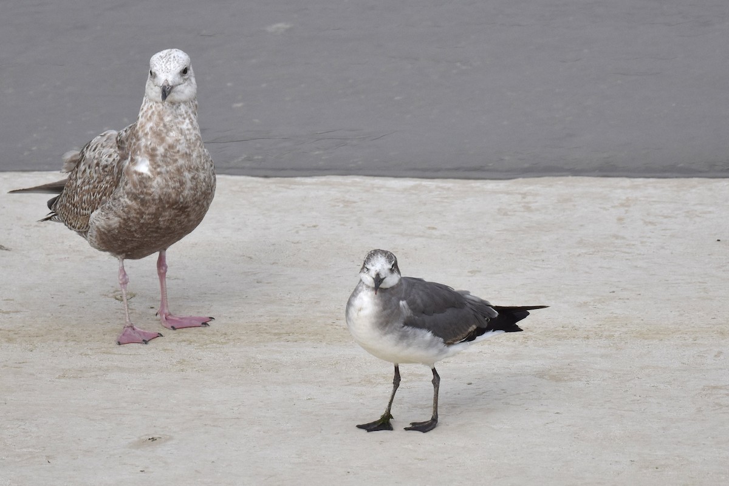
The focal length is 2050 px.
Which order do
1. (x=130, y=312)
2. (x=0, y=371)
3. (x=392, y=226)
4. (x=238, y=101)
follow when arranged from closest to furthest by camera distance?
1. (x=0, y=371)
2. (x=130, y=312)
3. (x=392, y=226)
4. (x=238, y=101)

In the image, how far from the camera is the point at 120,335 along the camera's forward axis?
13742 millimetres

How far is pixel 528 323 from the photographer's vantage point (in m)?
14.0

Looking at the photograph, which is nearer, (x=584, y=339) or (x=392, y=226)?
(x=584, y=339)

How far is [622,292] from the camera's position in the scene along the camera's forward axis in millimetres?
14937

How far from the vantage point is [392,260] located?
9.74 m

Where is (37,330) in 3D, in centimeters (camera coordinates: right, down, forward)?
(-221, 59, 1383)

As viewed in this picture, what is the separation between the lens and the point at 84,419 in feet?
34.8

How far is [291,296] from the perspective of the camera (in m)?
15.2

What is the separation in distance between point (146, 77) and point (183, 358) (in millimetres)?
14309

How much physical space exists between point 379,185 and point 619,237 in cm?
377

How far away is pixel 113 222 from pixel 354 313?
4.10 m

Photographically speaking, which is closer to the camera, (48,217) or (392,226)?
(48,217)

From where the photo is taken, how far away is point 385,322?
9695 millimetres

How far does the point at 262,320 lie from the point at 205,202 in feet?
3.55

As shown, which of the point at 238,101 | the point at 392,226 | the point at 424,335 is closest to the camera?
the point at 424,335

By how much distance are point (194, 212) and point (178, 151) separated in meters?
0.48

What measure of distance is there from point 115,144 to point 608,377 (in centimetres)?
404

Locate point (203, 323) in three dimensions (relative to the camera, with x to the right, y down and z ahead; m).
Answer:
(-1.12, 0.56, 14.30)

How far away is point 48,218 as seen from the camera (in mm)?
15297

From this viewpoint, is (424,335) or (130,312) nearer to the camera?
(424,335)

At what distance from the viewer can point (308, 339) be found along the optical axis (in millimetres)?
13406

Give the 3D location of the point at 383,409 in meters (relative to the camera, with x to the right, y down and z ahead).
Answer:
(0.10, 0.89, 10.88)
